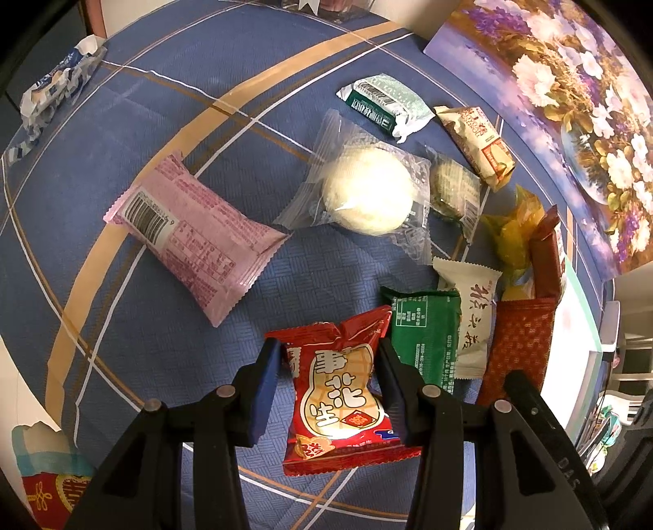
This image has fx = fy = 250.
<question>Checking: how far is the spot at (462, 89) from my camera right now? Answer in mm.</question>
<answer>The camera is separated from the spot at (462, 89) by 237 millimetres.</answer>
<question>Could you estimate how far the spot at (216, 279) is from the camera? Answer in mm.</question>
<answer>The range from the camera to the spot at (216, 279) is 115 millimetres.</answer>
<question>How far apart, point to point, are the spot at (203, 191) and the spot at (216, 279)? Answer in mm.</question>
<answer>Measured point to point, the spot at (203, 191) and the spot at (216, 279) are 49 millimetres apart.</answer>
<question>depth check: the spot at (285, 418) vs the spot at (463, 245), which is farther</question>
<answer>For the spot at (285, 418) versus the spot at (463, 245), the deeper object is the spot at (463, 245).</answer>
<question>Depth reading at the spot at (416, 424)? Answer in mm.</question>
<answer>Relative to the camera, the spot at (416, 424) sits at a depth of 64 millimetres.</answer>
